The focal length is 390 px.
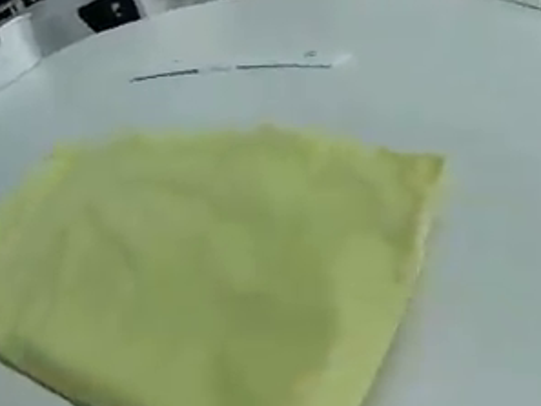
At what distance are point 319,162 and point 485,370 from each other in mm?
153

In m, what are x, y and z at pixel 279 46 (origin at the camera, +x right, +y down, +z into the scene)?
(0.014, -0.208, 0.475)

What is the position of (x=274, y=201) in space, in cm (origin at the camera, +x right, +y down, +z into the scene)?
(0.2, -0.1, 21.6)

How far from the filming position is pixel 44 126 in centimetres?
49.2

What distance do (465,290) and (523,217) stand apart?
6.8 cm

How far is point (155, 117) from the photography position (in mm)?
372

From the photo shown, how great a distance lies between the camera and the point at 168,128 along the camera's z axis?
341 mm

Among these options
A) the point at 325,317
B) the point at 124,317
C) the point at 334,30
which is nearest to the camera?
the point at 325,317

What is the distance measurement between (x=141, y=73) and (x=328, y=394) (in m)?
0.531

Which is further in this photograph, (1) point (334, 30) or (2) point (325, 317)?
(1) point (334, 30)

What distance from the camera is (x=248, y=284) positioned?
0.579 ft

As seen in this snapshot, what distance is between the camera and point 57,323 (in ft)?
0.602

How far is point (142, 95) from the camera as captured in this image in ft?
1.460

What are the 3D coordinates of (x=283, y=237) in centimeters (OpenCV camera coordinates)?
(0.6, 1.7, 19.4)

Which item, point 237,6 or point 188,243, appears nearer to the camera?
point 188,243

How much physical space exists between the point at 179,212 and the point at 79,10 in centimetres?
266.6

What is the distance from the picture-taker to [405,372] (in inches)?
5.12

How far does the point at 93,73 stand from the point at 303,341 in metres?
0.697

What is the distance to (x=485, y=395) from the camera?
0.377ft

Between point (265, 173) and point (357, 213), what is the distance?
69 millimetres

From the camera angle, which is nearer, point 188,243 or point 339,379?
point 339,379

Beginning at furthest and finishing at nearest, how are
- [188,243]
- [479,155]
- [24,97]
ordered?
[24,97] → [479,155] → [188,243]

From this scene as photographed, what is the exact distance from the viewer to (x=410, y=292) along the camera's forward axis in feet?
0.513
